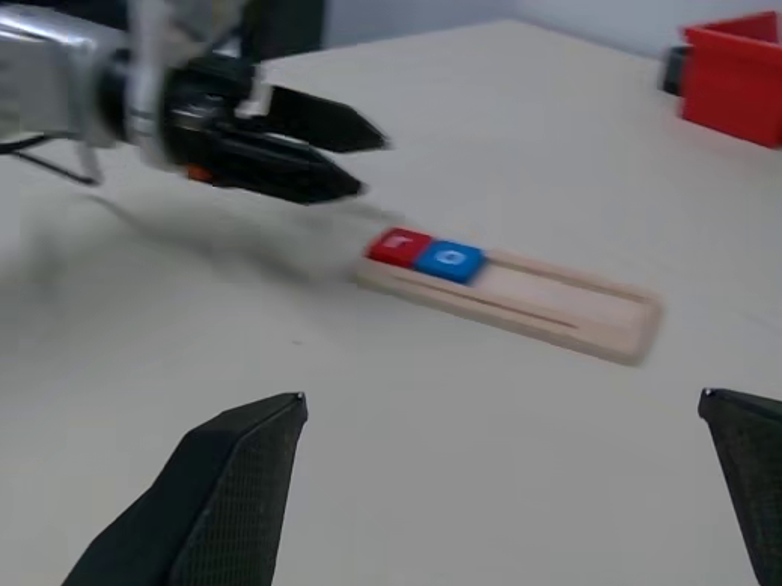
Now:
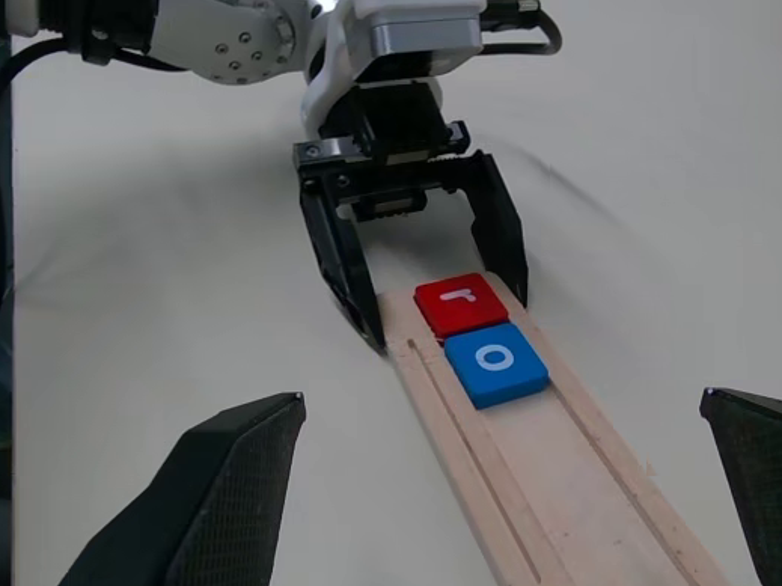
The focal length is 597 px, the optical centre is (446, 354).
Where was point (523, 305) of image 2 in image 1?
moved
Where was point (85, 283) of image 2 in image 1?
out of view
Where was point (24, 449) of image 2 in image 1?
out of view
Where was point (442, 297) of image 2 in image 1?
moved
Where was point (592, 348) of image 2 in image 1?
[573, 527]
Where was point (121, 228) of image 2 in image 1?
out of view
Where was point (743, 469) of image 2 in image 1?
on the gripper
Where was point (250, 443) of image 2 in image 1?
on the gripper
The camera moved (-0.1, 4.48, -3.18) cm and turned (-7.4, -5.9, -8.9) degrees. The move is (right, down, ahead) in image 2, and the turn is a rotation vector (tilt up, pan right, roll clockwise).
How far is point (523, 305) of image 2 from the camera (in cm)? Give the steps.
Same point in image 1: it moved, so can't triangulate
Depth ≈ 26.0 cm
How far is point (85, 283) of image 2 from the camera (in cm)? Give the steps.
Same point in image 1: out of view, so can't triangulate
Depth ≈ 26.5 cm
